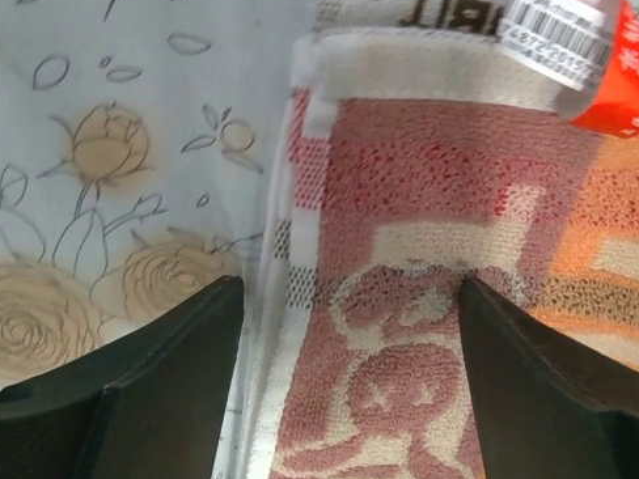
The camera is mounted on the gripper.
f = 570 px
**Question:** From where the camera is, is point (55,439) the more distant one compared to point (185,123)?
(1) Yes (2) No
**Answer:** (2) No

**Question:** What's the range from the camera to point (489,467)?
(1) 58 mm (2) 28 mm (3) 119 mm
**Answer:** (3) 119 mm

**Question:** please estimate depth for point (486,81)
(1) 120 mm (2) 70 mm (3) 205 mm
**Answer:** (1) 120 mm

**Question:** Does point (481,289) fall at a range of less than 94 mm from the camera?
(1) Yes (2) No
**Answer:** (2) No

